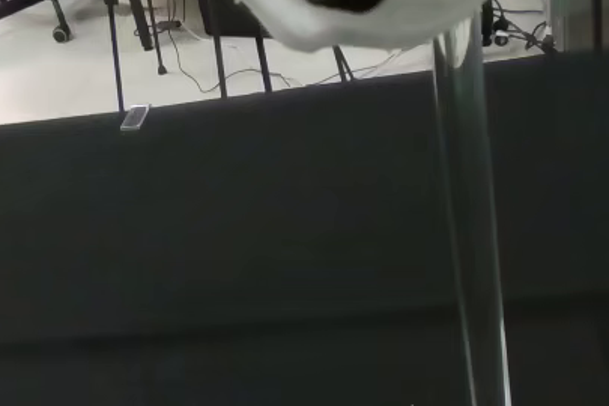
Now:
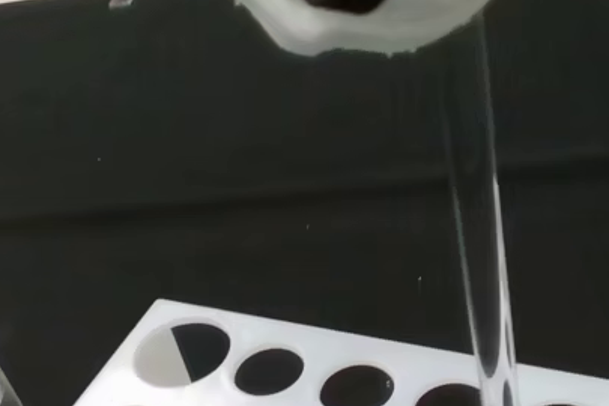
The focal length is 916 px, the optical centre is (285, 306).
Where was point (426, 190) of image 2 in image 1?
[416, 320]
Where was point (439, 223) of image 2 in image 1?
[429, 353]
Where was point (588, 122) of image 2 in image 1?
[562, 259]
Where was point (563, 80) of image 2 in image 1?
[539, 217]
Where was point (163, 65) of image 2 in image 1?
[170, 190]
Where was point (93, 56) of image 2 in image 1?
[105, 179]
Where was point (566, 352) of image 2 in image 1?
out of view
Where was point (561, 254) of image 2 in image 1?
[540, 387]
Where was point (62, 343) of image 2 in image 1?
out of view
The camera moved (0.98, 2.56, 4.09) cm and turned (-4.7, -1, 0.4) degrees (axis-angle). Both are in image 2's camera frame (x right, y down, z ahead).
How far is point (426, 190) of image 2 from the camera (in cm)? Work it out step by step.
Same point in image 1: (416, 320)
Lens distortion: small
Corrected for the turn = (416, 320) rotated by (4.7, 1, -0.4) degrees = (432, 244)
Parallax in y = 244 - 190 = 54 px
Pixels from centre = 244 - 306 = -62 px
Depth = (focal length · move down - pixels from centre · move ahead) / parallax = (916 · 2.56 - (-62) · 4.09) / 54 = (2344.96 - (-253.58)) / 54 = 2598.54 / 54 = 48.1 cm
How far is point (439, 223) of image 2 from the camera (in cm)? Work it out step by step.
Same point in image 1: (429, 353)
Lens distortion: small
Corrected for the turn = (429, 353) rotated by (4.7, 1, -0.4) degrees = (445, 277)
Parallax in y = 277 - 223 = 54 px
Pixels from centre = 277 - 306 = -29 px
Depth = (focal length · move down - pixels from centre · move ahead) / parallax = (916 · 2.56 - (-29) · 4.09) / 54 = (2344.96 - (-118.61)) / 54 = 2463.57 / 54 = 45.6 cm
